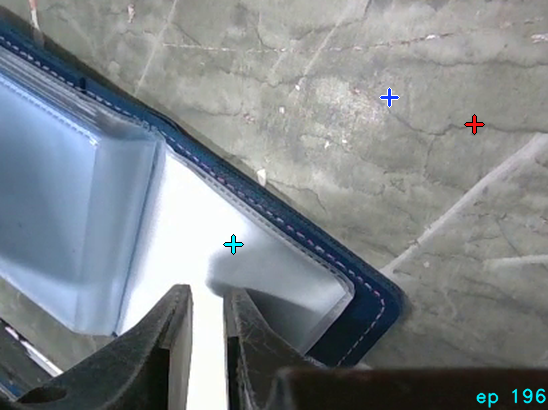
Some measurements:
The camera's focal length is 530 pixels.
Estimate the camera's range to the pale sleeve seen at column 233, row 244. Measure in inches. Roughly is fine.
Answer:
6
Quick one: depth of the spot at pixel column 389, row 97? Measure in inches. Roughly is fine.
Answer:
4
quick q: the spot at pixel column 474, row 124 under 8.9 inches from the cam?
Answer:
yes
